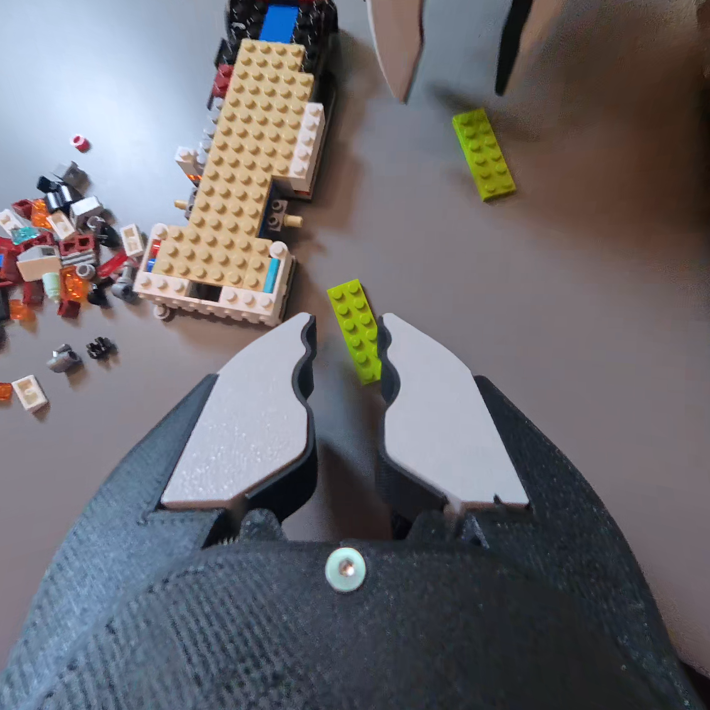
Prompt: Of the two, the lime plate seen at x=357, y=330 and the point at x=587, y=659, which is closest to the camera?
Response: point at x=587, y=659

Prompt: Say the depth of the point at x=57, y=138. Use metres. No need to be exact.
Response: 0.18

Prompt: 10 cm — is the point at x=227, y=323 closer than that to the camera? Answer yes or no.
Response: no

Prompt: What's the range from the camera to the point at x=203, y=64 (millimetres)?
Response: 183

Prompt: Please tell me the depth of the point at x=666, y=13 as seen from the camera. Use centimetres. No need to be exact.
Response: 18

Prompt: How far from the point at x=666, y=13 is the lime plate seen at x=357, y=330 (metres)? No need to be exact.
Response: 0.24

